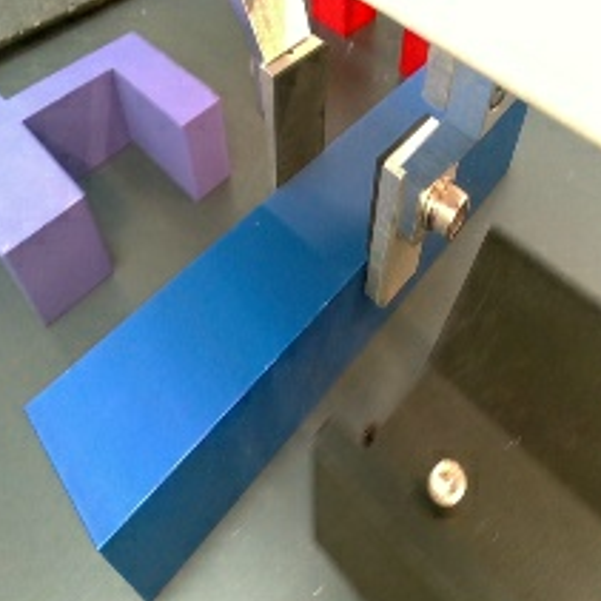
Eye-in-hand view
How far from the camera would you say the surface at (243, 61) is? 10.3 inches
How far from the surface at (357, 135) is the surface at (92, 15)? 8.5 inches
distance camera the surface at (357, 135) 6.9 inches
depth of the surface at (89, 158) 8.4 inches
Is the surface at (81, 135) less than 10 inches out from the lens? yes
